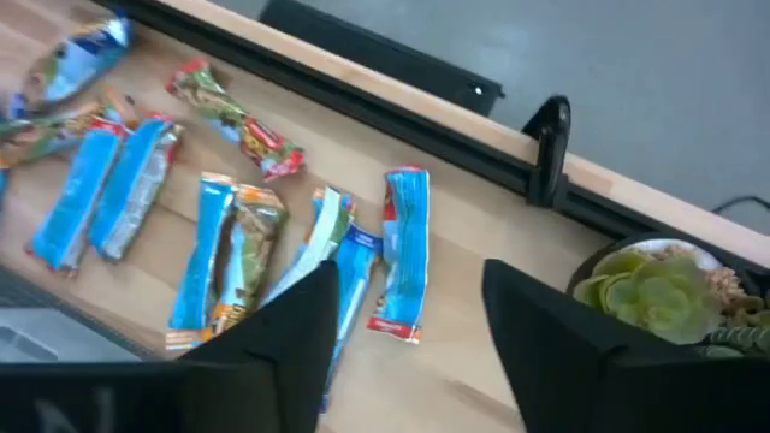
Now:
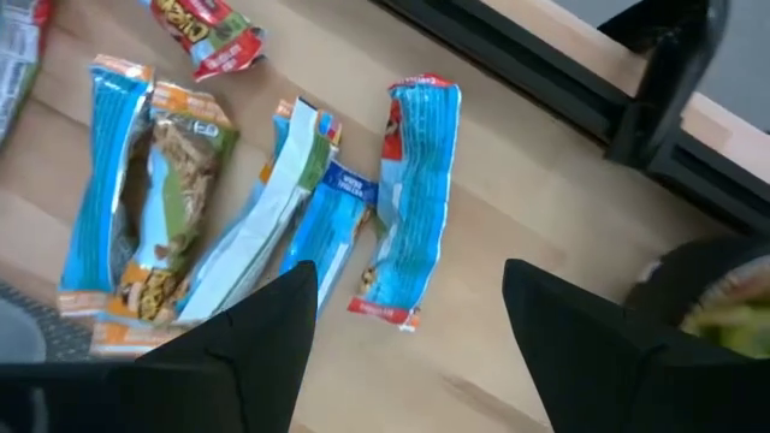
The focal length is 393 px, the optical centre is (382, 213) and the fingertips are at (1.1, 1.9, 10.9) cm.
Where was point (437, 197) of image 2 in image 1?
[420, 241]
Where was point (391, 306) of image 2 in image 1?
[398, 321]
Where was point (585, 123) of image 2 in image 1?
[510, 184]
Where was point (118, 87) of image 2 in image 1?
[215, 190]
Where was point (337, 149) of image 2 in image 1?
[354, 217]
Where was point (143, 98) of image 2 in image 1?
[231, 195]
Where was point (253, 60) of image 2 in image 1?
[299, 167]
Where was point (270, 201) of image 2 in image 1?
[311, 252]
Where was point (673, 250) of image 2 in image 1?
[585, 261]
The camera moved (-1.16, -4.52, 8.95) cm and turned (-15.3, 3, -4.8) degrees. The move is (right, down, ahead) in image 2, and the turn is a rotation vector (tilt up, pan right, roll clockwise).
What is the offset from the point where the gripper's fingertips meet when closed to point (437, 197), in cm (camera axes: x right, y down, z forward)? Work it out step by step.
Same point in image 1: (420, 241)
Lens distortion: small
Without the rotation = (420, 241) rotated by (15.3, -3, 4.8) degrees = (402, 137)
Shift in y = 137 − 197 = -60 px
Pixels from centre = 137 − 213 = -76 px
Depth = (focal length × move down − pixels from centre × move ahead) ÷ shift = (393 × (-4.52) − (-76) × 8.95) ÷ (-60) = (-1776.36 − (-680.2)) ÷ (-60) = -1096.16 ÷ (-60) = 18.3 cm
Right of the camera = (x − centre x) × depth ÷ focal length = (437 − 382) × 18.3 ÷ 393 = 2.6 cm
Down from the camera = (y − centre y) × depth ÷ focal length = (197 − 213) × 18.3 ÷ 393 = -0.7 cm
Offset = (right, down, depth) − fingertips = (2.6, -0.7, 18.3) − (1.1, 1.9, 10.9) = (1.5, -2.6, 7.4) cm
If I closed now, would that point be between the fingertips? no
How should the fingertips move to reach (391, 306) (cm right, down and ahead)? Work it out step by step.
Same point in image 1: (398, 321)
Lens distortion: small
Without the rotation = (398, 321) rotated by (15.3, -3, 4.8) degrees = (373, 214)
Shift in y = 214 − 306 = -92 px
Pixels from centre = 214 − 213 = 1 px
Depth = (focal length × move down − pixels from centre × move ahead) ÷ shift = (393 × (-4.52) − 1 × 8.95) ÷ (-92) = (-1776.36 − 8.95) ÷ (-92) = -1785.31 ÷ (-92) = 19.4 cm
Right of the camera = (x − centre x) × depth ÷ focal length = (391 − 382) × 19.4 ÷ 393 = 0.4 cm
Down from the camera = (y − centre y) × depth ÷ focal length = (306 − 213) × 19.4 ÷ 393 = 4.6 cm
Offset = (right, down, depth) − fingertips = (0.4, 4.6, 19.4) − (1.1, 1.9, 10.9) = (-0.7, 2.7, 8.5) cm
If I closed now, would that point be between the fingertips? no
